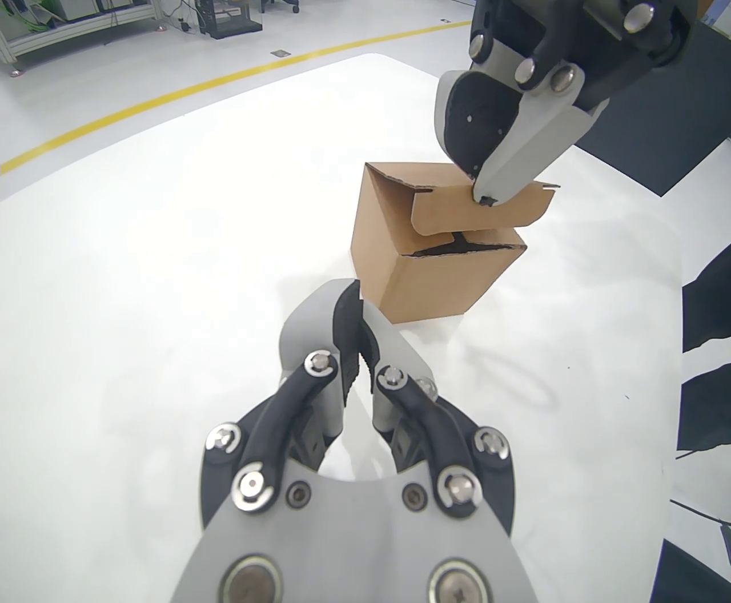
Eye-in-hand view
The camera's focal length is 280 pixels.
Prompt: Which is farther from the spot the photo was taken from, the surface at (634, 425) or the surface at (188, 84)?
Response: surface at (188, 84)

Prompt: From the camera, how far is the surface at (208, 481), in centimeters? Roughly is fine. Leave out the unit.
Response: 7

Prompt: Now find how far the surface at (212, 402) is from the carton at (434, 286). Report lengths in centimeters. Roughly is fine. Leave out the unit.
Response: 16

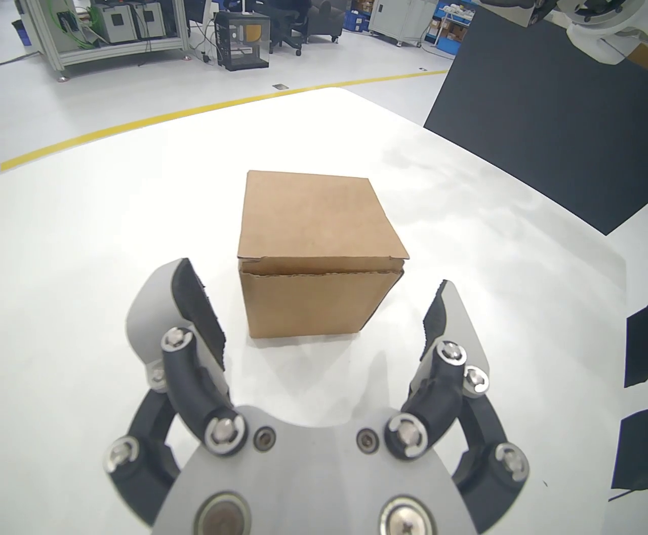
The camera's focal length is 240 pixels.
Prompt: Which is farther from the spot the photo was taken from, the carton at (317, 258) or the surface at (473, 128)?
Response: surface at (473, 128)

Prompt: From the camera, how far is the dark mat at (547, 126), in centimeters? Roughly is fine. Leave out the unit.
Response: 67

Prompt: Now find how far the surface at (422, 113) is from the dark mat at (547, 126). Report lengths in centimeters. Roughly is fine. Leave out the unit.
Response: 204

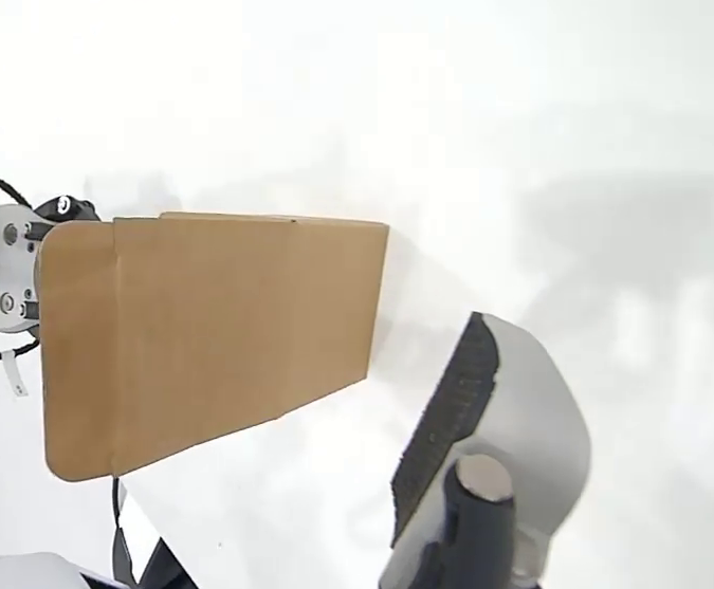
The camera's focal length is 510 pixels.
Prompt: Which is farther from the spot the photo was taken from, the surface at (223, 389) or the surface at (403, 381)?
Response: surface at (403, 381)

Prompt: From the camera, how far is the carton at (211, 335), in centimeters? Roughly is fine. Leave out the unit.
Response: 17

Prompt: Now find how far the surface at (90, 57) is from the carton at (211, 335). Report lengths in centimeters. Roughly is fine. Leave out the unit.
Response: 33

